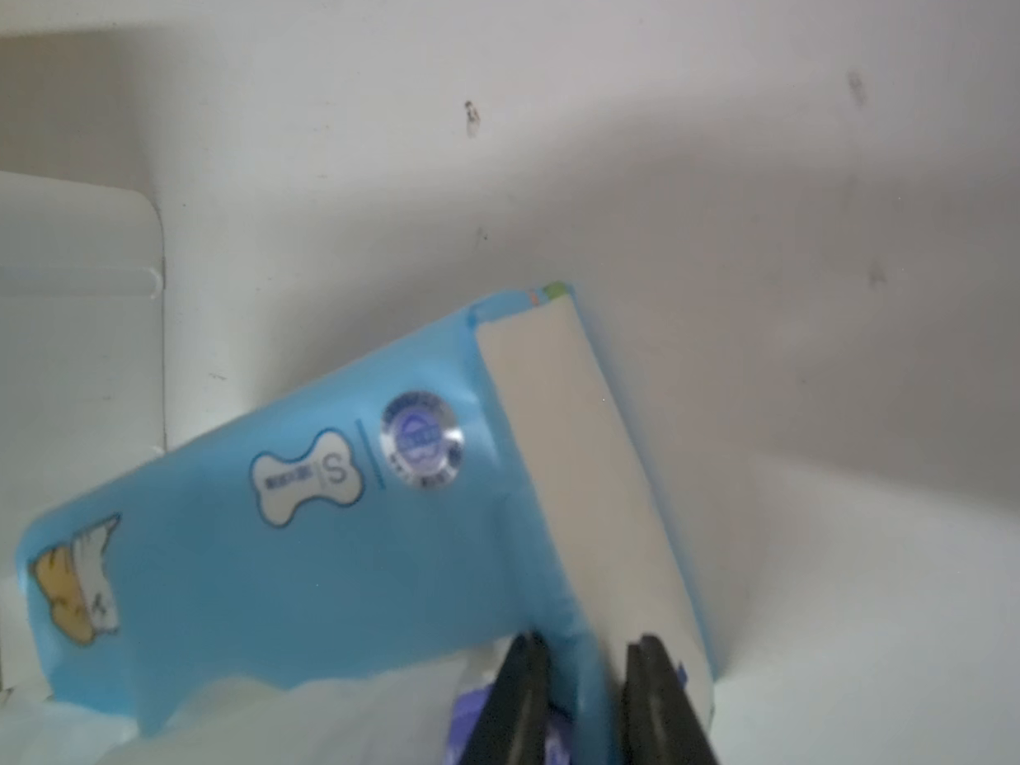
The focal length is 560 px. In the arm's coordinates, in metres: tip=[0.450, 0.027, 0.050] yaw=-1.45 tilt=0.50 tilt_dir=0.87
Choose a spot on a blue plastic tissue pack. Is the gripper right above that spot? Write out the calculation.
Blue plastic tissue pack: at (382, 515)
Spot straight below the gripper: (578, 666)
Offset right in the picture ≈ -0.035 m
Offset up in the picture ≈ 0.022 m
Picture right, in the arm's axes = (cos(yaw), sin(yaw)) = (cos(-1.45), sin(-1.45)) = (0.121, -0.993)
Picture up, in the arm's axes = (-sin(yaw), cos(yaw)) = (0.993, 0.121)
Move = offset right × picture right + offset up × picture up = -0.035 × (0.121, -0.993) + 0.022 × (0.993, 0.121) = (0.018, 0.037) m
New position = tip + move = (0.450, 0.027) + (0.018, 0.037) = (0.468, 0.064) m
Length of the move = √(0.018² + 0.037²) = 0.041 m
Lined up (within 0.02 m)? 0.041 ≥ 0.02, so no
